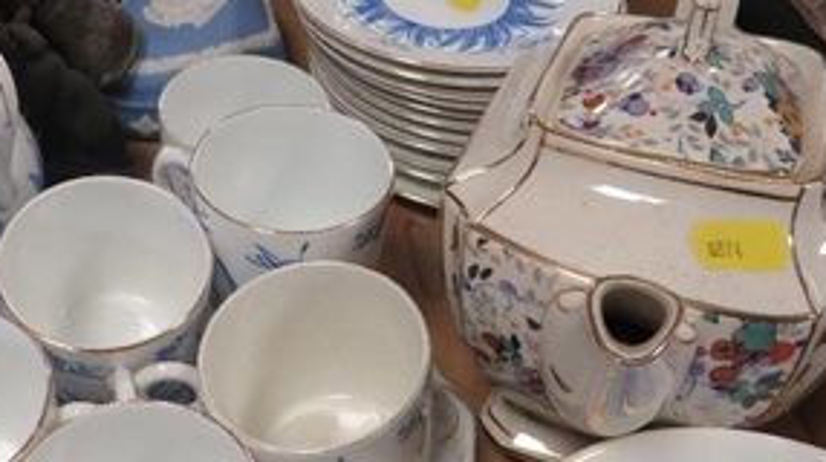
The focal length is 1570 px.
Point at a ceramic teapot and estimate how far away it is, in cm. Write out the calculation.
Position in the image: (662, 226)
Edge pixels: (501, 440), (795, 47)
Span in the image = √((795 − 501)² + (440 − 47)²) = 491 px
Actual span ≈ 16.0 cm
Distance = focal length × actual span ÷ span in the image = 1570 × 16.0 ÷ 491 = 51.2 cm
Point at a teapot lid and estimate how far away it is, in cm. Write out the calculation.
Position in the image: (685, 90)
Edge pixels: (564, 67), (804, 114)
Span in the image = √((804 − 564)² + (114 − 67)²) = 245 px
Actual span ≈ 8.2 cm
Distance = focal length × actual span ÷ span in the image = 1570 × 8.2 ÷ 245 = 52.5 cm
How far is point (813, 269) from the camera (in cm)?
50.0
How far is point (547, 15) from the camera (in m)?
0.675
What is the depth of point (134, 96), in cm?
72.5
